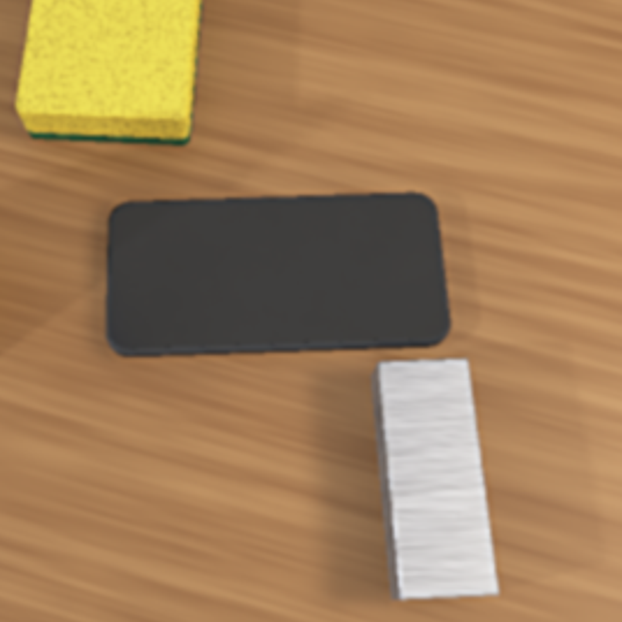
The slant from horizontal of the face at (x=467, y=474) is 0°.
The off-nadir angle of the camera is 18°.
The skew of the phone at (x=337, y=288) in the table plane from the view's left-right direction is 3°.
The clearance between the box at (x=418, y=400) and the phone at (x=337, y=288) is 0.011 metres.
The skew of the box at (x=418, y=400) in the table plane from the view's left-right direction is 86°.
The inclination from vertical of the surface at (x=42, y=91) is 90°.
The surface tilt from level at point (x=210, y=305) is 0°.
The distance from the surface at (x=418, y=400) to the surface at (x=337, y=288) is 0.059 metres.
